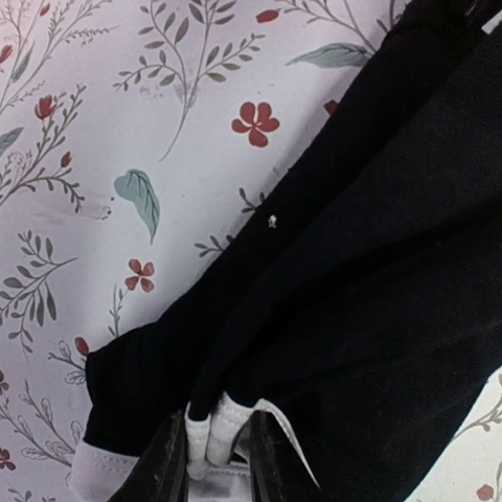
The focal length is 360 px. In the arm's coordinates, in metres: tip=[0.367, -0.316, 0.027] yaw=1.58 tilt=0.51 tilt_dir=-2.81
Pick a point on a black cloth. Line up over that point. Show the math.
Black cloth: pixel (141, 375)
Spot straight below the gripper: (219, 426)
Gap right in the picture ≈ -0.031 m
Gap up in the picture ≈ 0.006 m
Picture right, in the arm's axes = (cos(yaw), sin(yaw)) = (cos(1.58), sin(1.58)) = (-0.009, 1.000)
Picture up, in the arm's axes = (-sin(yaw), cos(yaw)) = (-1.000, -0.009)
Move = gap right × picture right + gap up × picture up = -0.031 × (-0.009, 1.000) + 0.006 × (-1.000, -0.009) = (-0.006, -0.031) m
Target = tip + move = (0.367, -0.316) + (-0.006, -0.031) = (0.361, -0.347) m
Length of the move = √((-0.006)² + (-0.031)²) = 0.032 m
Lined up already (within 0.02 m)? 0.032 ≥ 0.02, so no
